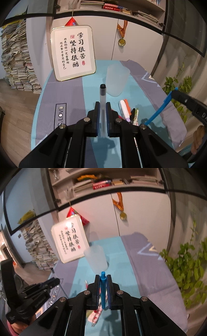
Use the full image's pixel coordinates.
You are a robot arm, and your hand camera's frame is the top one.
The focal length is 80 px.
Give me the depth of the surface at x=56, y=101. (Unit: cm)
Roughly 23.3 cm from the viewpoint.
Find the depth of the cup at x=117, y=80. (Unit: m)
About 0.240 m from the camera.
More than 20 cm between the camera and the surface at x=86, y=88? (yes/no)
yes
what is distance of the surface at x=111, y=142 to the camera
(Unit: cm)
I'd estimate 16.4 cm.
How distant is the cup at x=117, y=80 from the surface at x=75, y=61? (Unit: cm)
The distance is about 20.0 cm.
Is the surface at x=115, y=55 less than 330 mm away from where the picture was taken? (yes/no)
no
